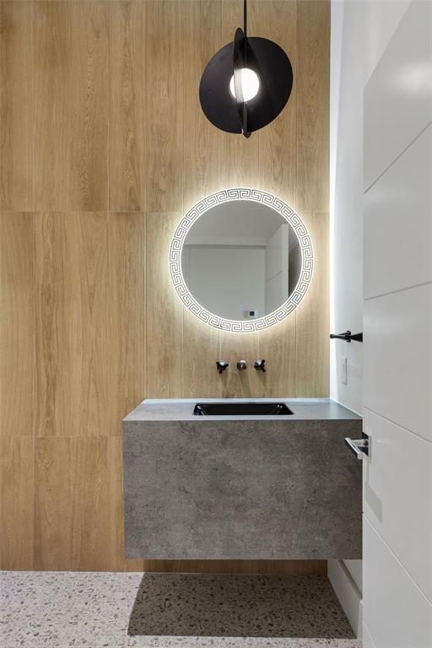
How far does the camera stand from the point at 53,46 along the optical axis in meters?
2.31

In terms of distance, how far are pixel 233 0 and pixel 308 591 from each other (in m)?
3.06

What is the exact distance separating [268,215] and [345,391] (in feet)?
3.27

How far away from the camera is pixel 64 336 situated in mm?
2309

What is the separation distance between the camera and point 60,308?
7.59 ft

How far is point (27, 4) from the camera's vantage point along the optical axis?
2.31 meters

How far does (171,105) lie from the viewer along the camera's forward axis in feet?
7.58

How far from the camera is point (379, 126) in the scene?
1148 millimetres

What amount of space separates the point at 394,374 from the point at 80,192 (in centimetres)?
192

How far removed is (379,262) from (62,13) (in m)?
2.29

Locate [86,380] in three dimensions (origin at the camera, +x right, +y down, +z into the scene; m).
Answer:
(-0.69, 0.30, 2.31)

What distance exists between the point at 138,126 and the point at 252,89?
3.10 ft

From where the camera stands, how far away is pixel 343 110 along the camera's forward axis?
2041mm

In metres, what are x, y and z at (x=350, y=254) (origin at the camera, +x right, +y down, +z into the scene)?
(0.61, -0.31, 1.94)

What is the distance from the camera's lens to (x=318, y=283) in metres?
2.31

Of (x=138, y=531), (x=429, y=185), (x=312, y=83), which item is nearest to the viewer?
(x=429, y=185)

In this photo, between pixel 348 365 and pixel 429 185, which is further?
pixel 348 365

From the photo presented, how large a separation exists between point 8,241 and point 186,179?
1019mm

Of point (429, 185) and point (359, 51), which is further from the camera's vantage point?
point (359, 51)

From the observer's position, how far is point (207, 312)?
229 cm

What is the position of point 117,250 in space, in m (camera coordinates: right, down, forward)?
(-0.53, -0.40, 2.31)

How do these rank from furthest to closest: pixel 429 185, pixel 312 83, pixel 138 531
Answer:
pixel 312 83 → pixel 138 531 → pixel 429 185
